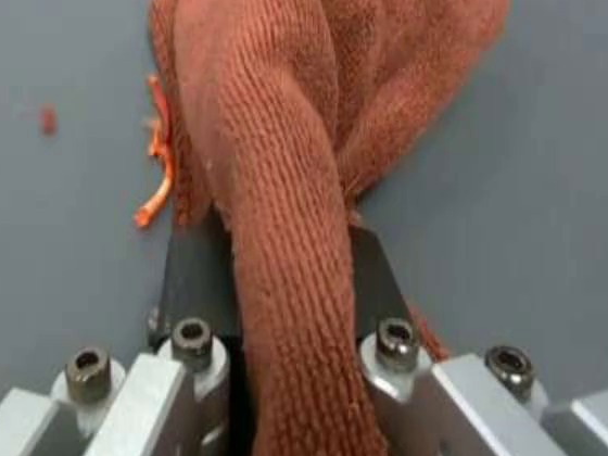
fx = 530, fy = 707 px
Please tell me the depth of pixel (519,453) as seen from the camera. Give it in centimetres. Return JSON.

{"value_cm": 7.1}

Say the depth of pixel (188,282). Give it in centimetres. Return JSON.

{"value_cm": 10.2}

Give an estimate of the distance between pixel (519,453) and pixel (240,327). Give it in centimetres. Return JSON.

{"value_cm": 4.6}

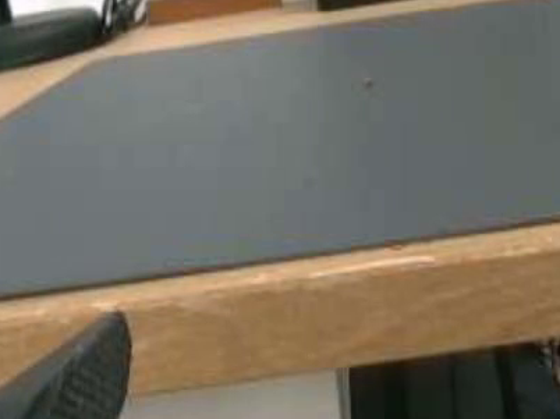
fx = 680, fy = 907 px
Please tell me the depth of pixel (486,402) as seen from the camera. Give it in centimetres. Return JSON.

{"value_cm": 120.3}

Say the depth of pixel (218,302). Give it in centimetres. Return JSON.

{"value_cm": 20.0}

Give an estimate of the distance between pixel (486,402) and pixel (290,318). Give it in centimetres. Return JSON.

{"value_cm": 109.9}

